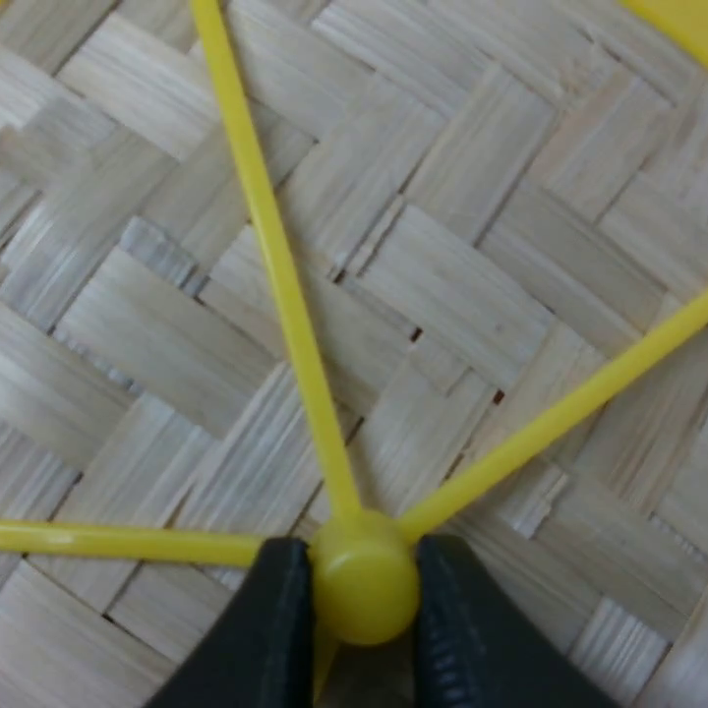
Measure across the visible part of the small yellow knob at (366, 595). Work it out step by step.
Real size ≈ 1.6 cm
Opposite edges: (361, 512), (370, 645)
Size in pixels = √((370 - 361)² + (645 - 512)²) = 133 px
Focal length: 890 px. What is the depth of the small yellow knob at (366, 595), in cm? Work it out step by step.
Depth = focal length × real size / size in pixels = 890 × 1.6 / 133 = 10.7 cm
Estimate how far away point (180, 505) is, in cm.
11.8
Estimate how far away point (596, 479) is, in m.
0.125
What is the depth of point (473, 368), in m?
0.124
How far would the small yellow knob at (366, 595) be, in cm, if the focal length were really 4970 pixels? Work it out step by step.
Depth = focal length × real size / size in pixels = 4970 × 1.6 / 133 = 59.8 cm
